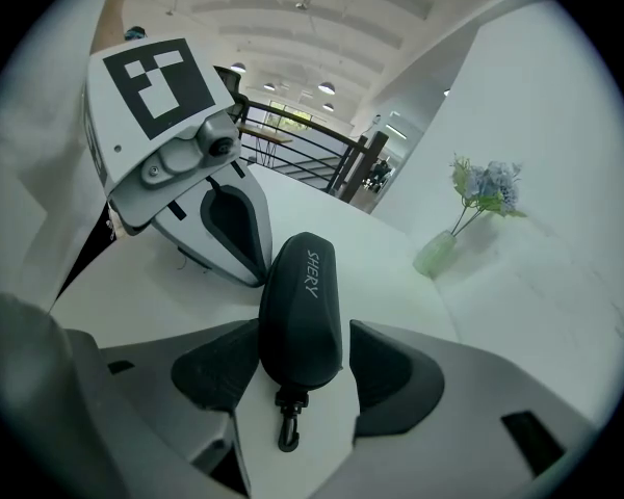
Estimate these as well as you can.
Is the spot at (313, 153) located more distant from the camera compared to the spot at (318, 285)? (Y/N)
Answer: Y
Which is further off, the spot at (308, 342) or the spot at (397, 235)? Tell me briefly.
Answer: That's the spot at (397, 235).
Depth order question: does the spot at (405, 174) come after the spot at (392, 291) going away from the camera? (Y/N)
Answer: Y
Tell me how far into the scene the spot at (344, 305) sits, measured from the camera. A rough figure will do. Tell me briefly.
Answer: Estimated at 211 mm.
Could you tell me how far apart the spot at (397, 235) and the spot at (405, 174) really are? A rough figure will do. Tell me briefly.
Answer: roughly 441 mm
